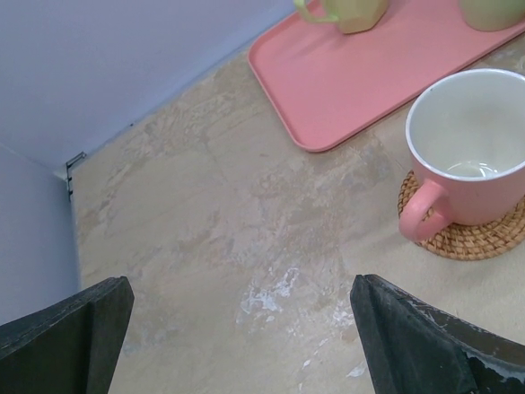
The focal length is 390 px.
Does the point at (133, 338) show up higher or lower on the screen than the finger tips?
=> The point at (133, 338) is lower in the picture.
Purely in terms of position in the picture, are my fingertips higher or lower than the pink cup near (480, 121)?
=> The fingertips are lower in the picture.
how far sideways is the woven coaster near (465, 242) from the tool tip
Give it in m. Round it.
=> I'd say 0.17 m to the right.
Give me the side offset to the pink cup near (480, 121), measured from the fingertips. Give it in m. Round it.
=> 0.17 m to the right, roughly.
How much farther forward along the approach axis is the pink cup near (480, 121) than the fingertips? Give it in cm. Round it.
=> Close to 16 cm.
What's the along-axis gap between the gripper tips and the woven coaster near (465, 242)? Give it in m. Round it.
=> Roughly 0.11 m.
